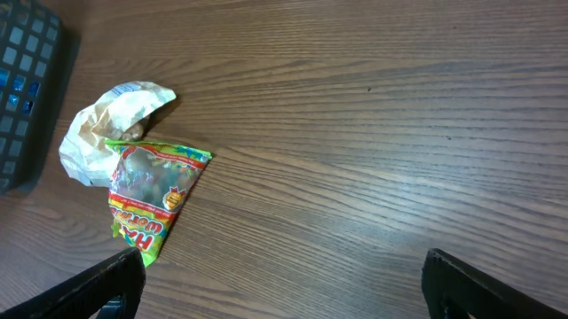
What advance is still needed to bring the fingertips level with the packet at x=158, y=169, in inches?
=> Approximately 9.9 in.
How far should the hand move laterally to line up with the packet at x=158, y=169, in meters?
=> 0.157 m to the left or so.
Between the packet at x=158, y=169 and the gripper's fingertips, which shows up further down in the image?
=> The gripper's fingertips are further down in the image.
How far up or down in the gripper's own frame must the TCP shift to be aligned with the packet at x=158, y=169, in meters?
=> Shift 0.093 m down.
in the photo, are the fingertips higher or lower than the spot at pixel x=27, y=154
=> The fingertips are lower in the photo.
